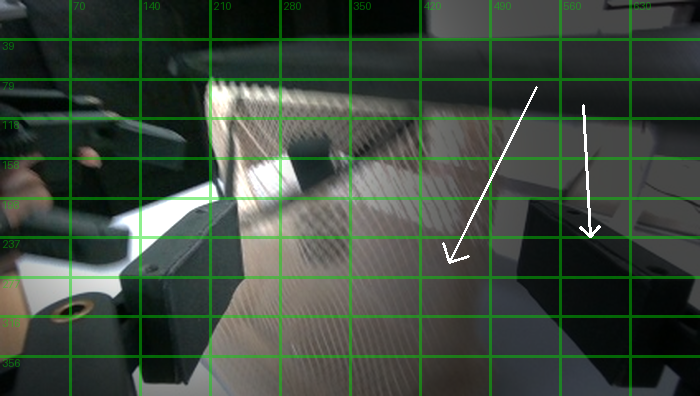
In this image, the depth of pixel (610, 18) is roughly 138.5 centimeters.
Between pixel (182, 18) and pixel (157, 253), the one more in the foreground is pixel (157, 253).
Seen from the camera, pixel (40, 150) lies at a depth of 18.9 centimeters.
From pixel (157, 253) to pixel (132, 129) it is 18.8 centimeters.
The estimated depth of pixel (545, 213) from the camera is 8.7 centimeters.
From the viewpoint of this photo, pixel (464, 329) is 20.0 centimeters away.
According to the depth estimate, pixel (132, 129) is 22.2 centimeters from the camera.
